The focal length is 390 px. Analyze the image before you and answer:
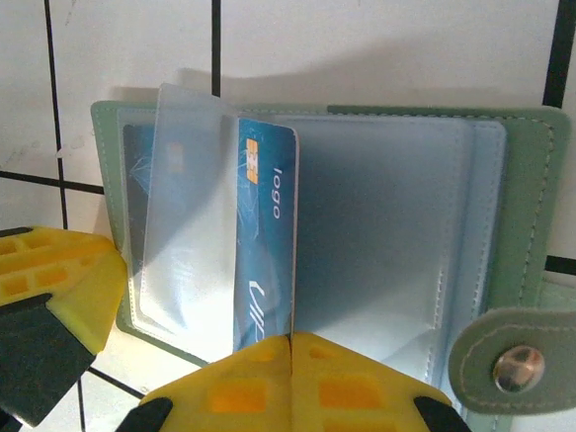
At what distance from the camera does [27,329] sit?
0.13 m

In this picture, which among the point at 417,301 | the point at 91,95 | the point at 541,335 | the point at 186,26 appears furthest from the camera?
the point at 91,95

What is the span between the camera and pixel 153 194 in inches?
5.85

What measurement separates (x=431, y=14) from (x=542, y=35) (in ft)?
0.09

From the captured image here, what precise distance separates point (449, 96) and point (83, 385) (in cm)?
23.0

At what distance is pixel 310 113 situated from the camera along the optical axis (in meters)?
0.12

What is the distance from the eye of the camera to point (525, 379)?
8.5cm

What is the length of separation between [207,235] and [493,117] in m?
0.10

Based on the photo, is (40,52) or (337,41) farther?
(40,52)

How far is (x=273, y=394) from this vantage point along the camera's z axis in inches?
2.55

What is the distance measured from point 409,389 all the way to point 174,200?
10.6 centimetres

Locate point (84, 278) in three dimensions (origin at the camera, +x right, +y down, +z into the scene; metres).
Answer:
(-0.079, 0.024, 0.150)

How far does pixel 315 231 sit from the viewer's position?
0.387 feet

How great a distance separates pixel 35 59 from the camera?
0.19 metres

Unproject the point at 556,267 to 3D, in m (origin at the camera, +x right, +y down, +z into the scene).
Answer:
(0.065, 0.012, 0.095)

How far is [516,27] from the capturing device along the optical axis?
9.1cm

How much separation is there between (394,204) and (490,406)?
0.05 m

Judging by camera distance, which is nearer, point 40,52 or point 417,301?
point 417,301

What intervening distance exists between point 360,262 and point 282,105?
5.5 cm

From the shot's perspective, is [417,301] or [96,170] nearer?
[417,301]

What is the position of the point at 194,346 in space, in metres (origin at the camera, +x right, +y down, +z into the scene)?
(-0.038, 0.053, 0.157)

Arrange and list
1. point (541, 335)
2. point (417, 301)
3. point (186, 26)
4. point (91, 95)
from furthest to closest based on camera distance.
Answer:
1. point (91, 95)
2. point (186, 26)
3. point (417, 301)
4. point (541, 335)

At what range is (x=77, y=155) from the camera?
0.18 m
